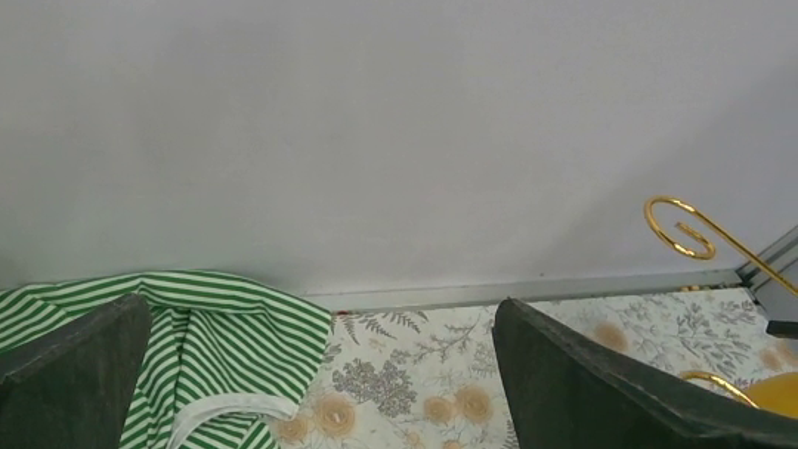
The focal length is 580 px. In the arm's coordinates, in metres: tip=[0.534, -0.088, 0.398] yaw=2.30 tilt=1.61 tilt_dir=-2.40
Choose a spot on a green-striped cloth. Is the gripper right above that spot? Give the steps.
Green-striped cloth: at (234, 347)
Spot straight below the gripper: below the picture
Offset right in the picture ≈ 0.003 m
Offset up in the picture ≈ 0.206 m
Picture right, in the arm's axes = (cos(yaw), sin(yaw)) = (cos(2.30), sin(2.30)) = (-0.666, 0.746)
Picture up, in the arm's axes = (-sin(yaw), cos(yaw)) = (-0.746, -0.666)
Move = offset right × picture right + offset up × picture up = 0.003 × (-0.666, 0.746) + 0.206 × (-0.746, -0.666) = (-0.156, -0.135) m
Goal = tip + move = (0.534, -0.088) + (-0.156, -0.135) = (0.378, -0.223) m
Distance to move = √((-0.156)² + (-0.135)²) = 0.206 m
Lined up (within 0.02 m)? 0.206 ≥ 0.02, so no
